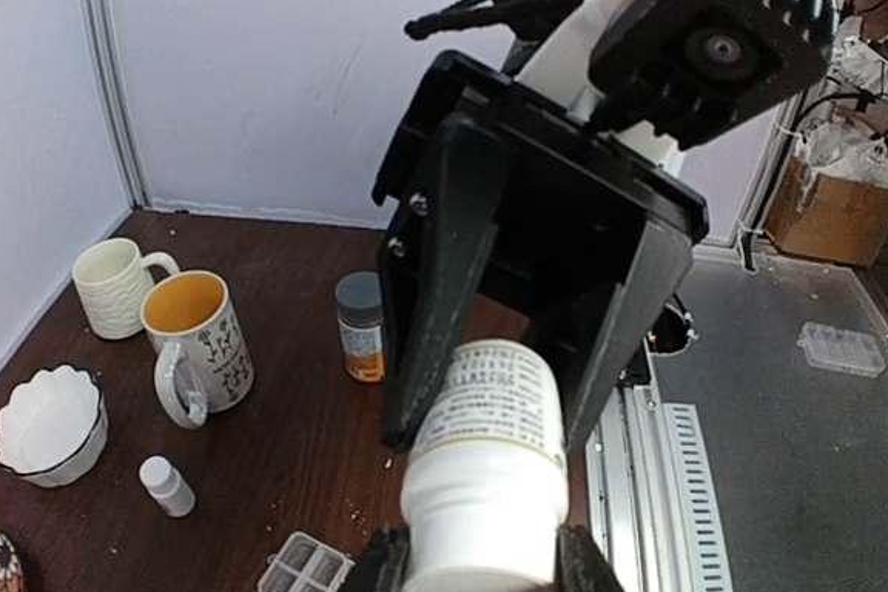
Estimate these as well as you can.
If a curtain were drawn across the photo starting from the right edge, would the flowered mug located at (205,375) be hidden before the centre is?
no

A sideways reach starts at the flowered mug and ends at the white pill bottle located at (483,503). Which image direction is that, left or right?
right

